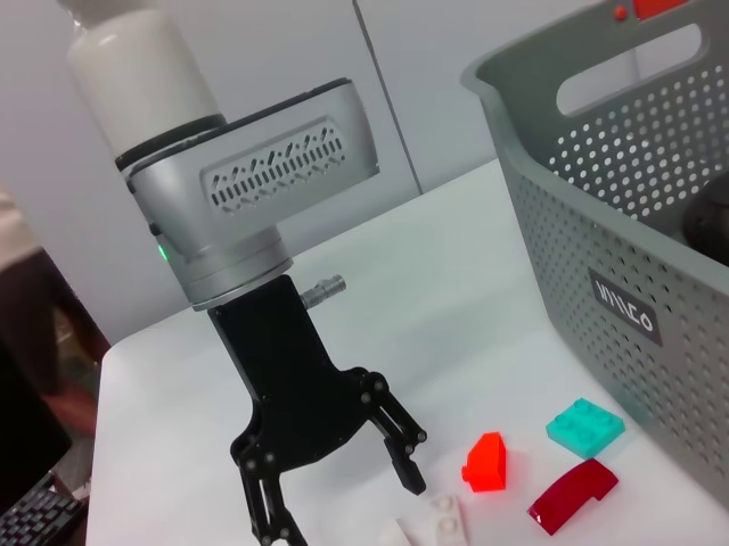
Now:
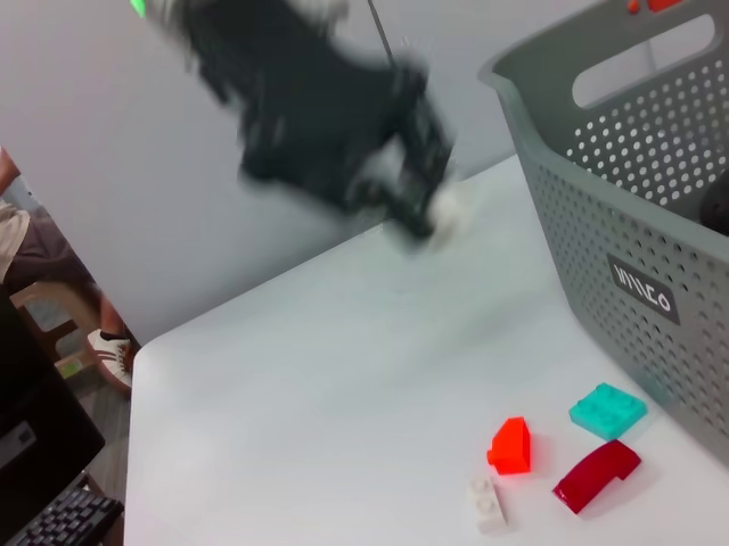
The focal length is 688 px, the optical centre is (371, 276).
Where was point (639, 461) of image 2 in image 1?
[616, 481]
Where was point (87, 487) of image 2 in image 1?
[53, 488]
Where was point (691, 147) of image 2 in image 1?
[675, 157]
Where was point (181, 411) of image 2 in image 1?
[149, 415]
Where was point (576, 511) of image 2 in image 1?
[551, 532]
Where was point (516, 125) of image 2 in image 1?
[499, 133]
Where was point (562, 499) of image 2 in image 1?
[537, 520]
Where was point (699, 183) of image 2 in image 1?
[682, 194]
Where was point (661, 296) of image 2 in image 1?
[643, 315]
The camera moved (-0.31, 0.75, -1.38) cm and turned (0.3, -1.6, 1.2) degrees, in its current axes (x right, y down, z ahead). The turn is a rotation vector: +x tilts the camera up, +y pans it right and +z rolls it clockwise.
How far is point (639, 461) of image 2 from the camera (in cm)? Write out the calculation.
In image 1: (616, 481)
Lens distortion: small
Without the rotation = (616, 481) rotated by (-0.3, 1.6, -1.2) degrees = (643, 482)
Shift in y = 482 - 461 = 21 px
Pixels from centre = 482 - 276 = 206 px
Depth = (focal length * move down - pixels from centre * move ahead) / shift = (688 * 0.75 - 206 * (-1.38)) / 21 = (516 - (-284.28)) / 21 = 800.28 / 21 = 38.1 cm
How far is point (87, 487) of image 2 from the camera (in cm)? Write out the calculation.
In image 1: (53, 488)
Lens distortion: small
Without the rotation = (53, 488) rotated by (-0.3, 1.6, -1.2) degrees = (80, 496)
Shift in y = 496 - 487 = 9 px, too small to triangulate
Depth by eye ≈ 90.5 cm
